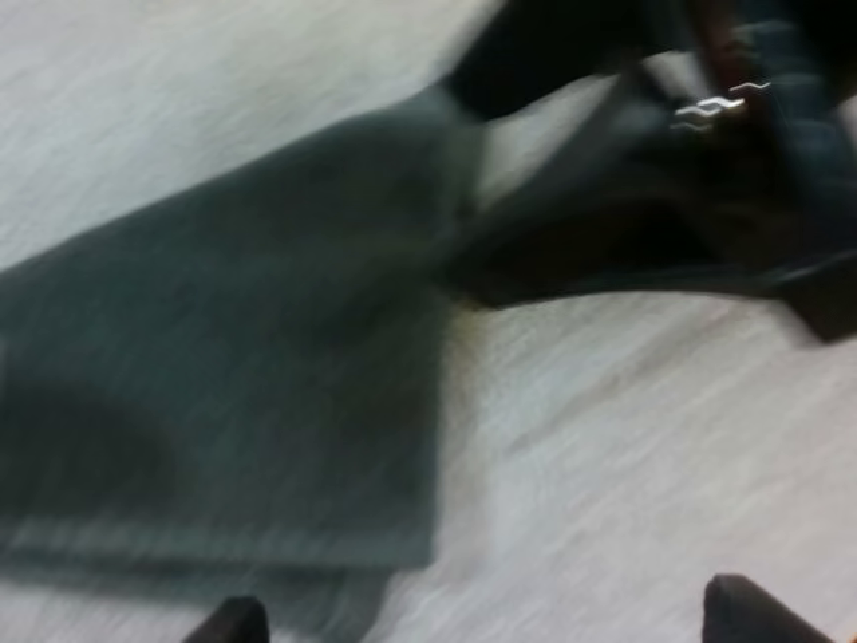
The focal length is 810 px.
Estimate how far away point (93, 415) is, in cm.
30.9
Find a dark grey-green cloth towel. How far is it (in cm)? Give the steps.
Position in the image: (221, 355)
Edges: (234, 568), (241, 169)
Size in pixels = √((241 − 234)² + (568 − 169)²) = 399 px
Physical size ≈ 17.0 cm
Depth = focal length × physical size ÷ size in pixels = 810 × 17.0 ÷ 399 = 34.5 cm
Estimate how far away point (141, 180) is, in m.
0.348
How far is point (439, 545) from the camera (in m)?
0.322
